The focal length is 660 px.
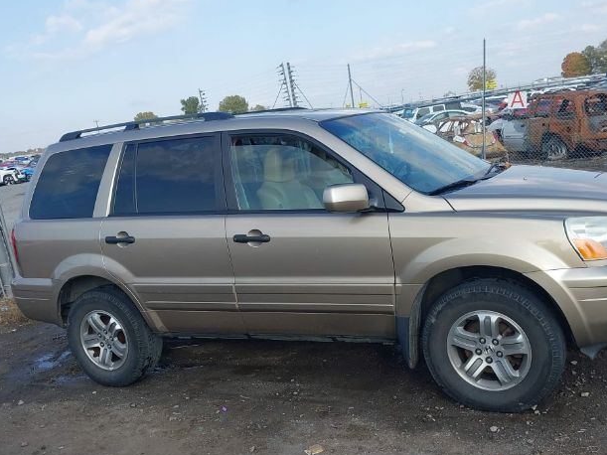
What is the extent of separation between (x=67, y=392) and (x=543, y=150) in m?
13.2

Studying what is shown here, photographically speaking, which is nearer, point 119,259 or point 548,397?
point 548,397

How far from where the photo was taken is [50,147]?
17.7ft

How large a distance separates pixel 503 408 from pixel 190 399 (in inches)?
85.8

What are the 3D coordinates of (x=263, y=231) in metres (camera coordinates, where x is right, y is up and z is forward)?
(-0.25, -0.03, 4.24)

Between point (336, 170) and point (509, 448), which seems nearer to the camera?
point (509, 448)

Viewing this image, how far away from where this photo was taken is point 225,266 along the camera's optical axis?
442 centimetres

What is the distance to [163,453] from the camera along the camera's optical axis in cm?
398

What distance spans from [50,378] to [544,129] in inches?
509

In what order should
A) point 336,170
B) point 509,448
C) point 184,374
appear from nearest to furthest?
point 509,448, point 336,170, point 184,374

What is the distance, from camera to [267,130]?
4.40 meters

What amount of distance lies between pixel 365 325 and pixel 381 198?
0.82 meters

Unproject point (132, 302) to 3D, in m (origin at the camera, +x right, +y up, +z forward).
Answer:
(-1.26, -0.55, 4.92)

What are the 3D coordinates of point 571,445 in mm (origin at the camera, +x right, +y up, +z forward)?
(1406, -1143, 3372)

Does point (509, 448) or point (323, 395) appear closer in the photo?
point (509, 448)

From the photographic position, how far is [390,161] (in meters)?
4.23

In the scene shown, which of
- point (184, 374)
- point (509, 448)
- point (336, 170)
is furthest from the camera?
point (184, 374)

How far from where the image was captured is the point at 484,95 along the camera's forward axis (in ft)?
42.3

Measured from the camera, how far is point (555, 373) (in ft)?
11.8

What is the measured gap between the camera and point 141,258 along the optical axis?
4694 millimetres

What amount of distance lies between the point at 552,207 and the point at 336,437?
183cm

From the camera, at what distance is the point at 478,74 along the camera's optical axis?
2490 inches

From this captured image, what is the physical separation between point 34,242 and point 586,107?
1318cm
